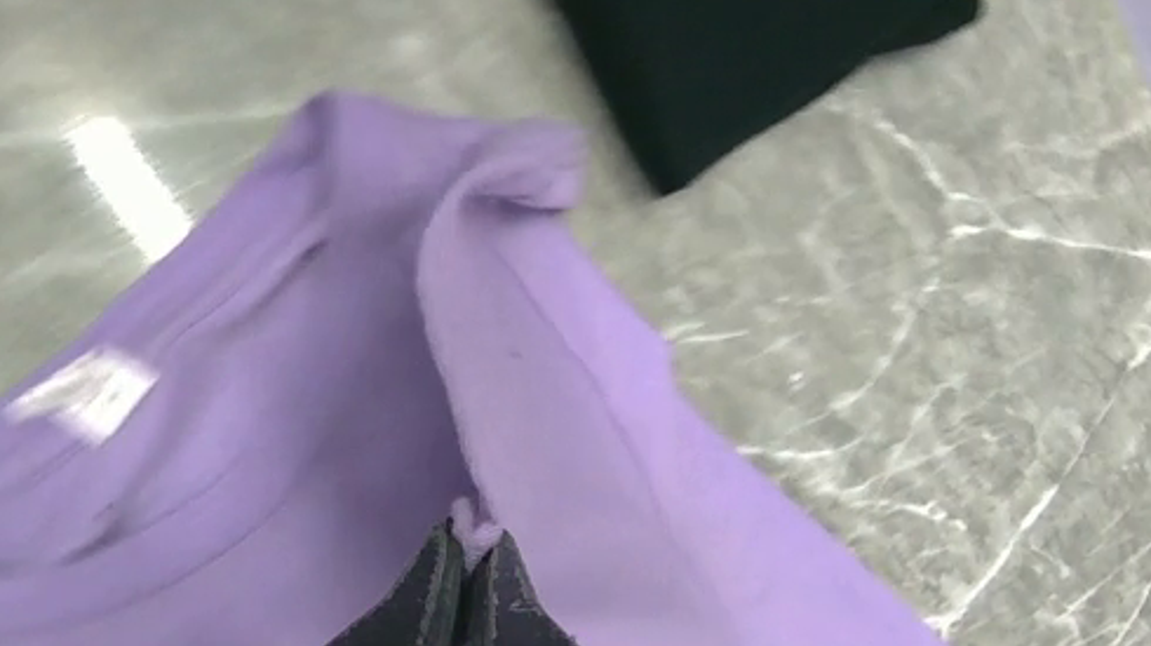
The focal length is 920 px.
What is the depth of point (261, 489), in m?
0.296
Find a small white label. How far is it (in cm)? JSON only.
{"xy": [90, 398], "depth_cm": 27.7}
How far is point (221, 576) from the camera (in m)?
0.292
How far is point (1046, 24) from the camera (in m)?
0.436
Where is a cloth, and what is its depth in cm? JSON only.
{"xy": [384, 341], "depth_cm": 30.6}
